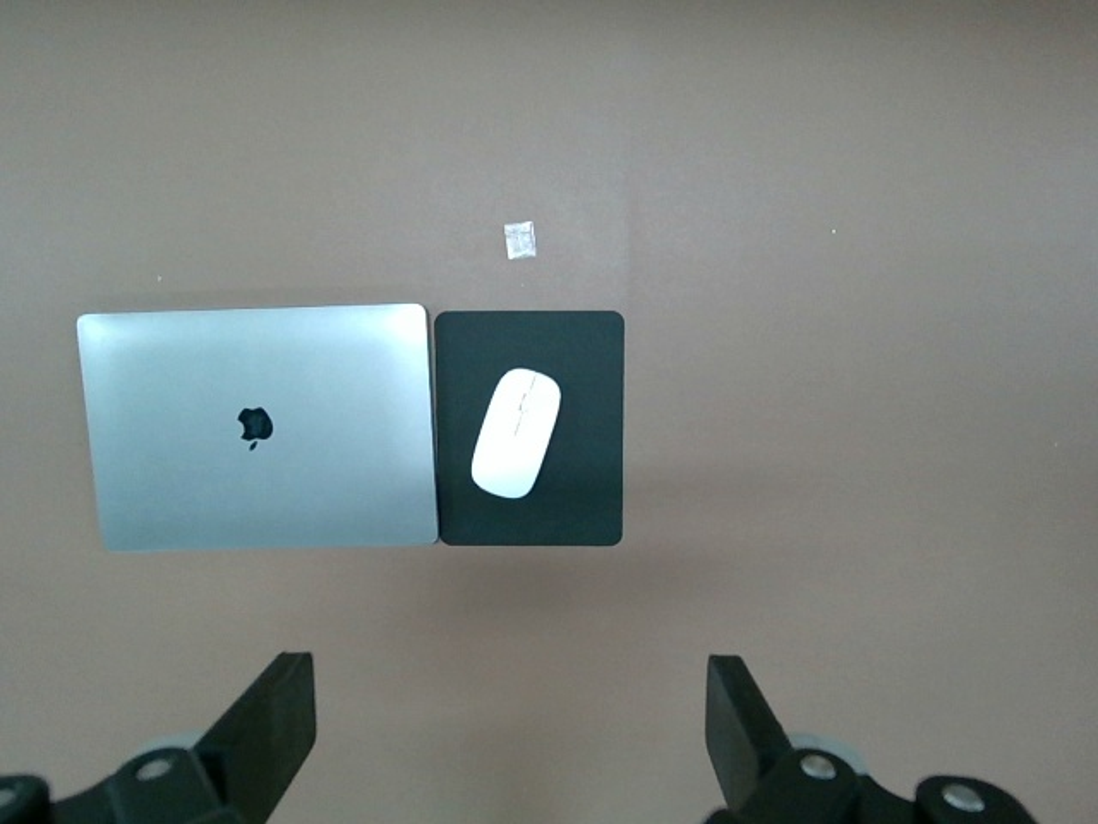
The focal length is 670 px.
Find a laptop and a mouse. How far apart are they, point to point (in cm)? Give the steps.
Laptop: pixel (249, 428), depth ~ 57.7 cm
Mouse: pixel (520, 419), depth ~ 56.2 cm
Difference across the image ~ 23.7 cm
Depth difference = 57.7 - 56.2 = 1.5 cm
Total distance = sqrt(difference across the image**2 + depth difference**2) = sqrt(23.7**2 + 1.5**2) = 23.7 cm
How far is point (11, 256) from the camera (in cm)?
57.1
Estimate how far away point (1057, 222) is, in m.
0.554
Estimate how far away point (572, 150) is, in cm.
55.3
